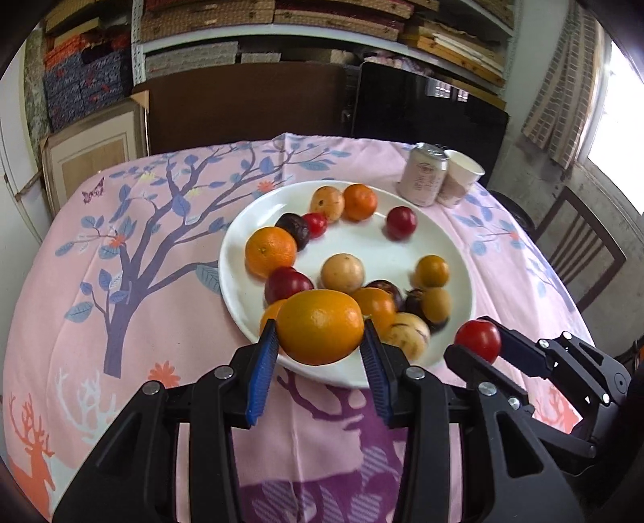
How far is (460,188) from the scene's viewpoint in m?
0.340

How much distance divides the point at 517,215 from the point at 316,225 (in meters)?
1.407

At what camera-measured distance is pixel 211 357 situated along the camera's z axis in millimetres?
180

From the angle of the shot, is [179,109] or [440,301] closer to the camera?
[440,301]

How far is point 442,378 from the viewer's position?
18.9 centimetres

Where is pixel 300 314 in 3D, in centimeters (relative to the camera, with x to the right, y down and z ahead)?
(-0.8, 2.1, 10.3)

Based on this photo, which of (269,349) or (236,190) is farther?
(236,190)

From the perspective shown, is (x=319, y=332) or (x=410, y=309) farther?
(x=410, y=309)

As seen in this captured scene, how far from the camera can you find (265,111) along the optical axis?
851mm

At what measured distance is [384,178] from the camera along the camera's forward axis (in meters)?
0.406

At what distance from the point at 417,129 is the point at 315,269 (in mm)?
1041

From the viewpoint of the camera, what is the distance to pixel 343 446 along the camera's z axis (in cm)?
14.8

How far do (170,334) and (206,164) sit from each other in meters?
0.300

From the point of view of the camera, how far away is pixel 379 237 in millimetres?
295

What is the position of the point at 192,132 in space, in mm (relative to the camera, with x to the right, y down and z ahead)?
(-514, -542, 815)

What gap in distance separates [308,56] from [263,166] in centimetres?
85.4

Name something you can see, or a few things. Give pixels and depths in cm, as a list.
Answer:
- white plate (455, 258): 25.3 cm
- tomato (478, 340): 10.5 cm
- large orange (320, 327): 10.1 cm
- pink tablecloth (121, 225): 26.2 cm

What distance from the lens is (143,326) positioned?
0.606 feet
